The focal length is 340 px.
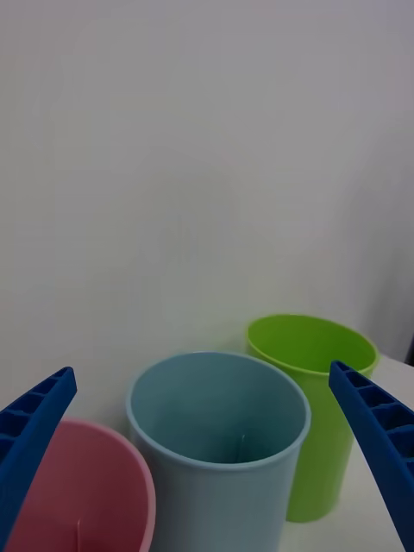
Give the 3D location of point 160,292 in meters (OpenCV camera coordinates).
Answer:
(-0.055, 0.018, 0.414)

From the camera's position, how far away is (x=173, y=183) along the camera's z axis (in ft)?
1.262

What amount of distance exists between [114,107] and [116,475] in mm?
318

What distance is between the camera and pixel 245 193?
1.524ft

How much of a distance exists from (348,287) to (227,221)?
439mm

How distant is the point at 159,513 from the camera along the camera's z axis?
0.266 metres

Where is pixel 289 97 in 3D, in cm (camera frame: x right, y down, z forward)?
(11.7, -25.3, 47.3)

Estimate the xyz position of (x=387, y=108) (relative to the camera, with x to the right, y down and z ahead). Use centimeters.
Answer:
(36.2, -33.7, 66.8)

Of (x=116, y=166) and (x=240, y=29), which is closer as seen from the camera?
(x=116, y=166)

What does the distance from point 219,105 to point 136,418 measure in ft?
1.161

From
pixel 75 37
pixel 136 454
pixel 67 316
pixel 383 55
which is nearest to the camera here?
pixel 136 454

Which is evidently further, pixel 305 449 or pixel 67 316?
pixel 305 449

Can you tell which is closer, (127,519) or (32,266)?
(127,519)

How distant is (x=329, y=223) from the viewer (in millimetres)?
638

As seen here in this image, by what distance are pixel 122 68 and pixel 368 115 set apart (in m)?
0.505

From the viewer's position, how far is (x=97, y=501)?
273 millimetres

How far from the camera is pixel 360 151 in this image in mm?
640

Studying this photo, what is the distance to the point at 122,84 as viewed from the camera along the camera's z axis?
319 millimetres

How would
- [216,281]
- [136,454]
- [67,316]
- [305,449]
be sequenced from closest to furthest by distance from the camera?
1. [136,454]
2. [67,316]
3. [305,449]
4. [216,281]

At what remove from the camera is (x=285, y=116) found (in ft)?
1.568

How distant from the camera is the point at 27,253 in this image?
0.302 m

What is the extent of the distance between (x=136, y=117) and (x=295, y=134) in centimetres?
26.6

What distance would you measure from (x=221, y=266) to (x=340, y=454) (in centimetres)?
27.8
